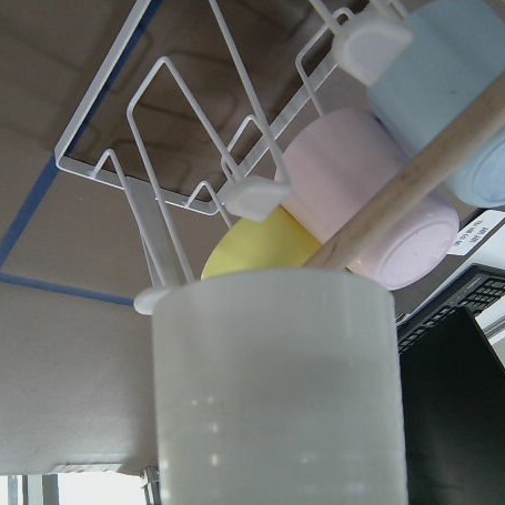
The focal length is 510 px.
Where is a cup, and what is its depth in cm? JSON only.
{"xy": [278, 385], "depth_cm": 10.7}
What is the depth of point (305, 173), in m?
0.277
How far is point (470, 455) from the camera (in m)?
0.585
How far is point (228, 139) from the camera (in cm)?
37.3
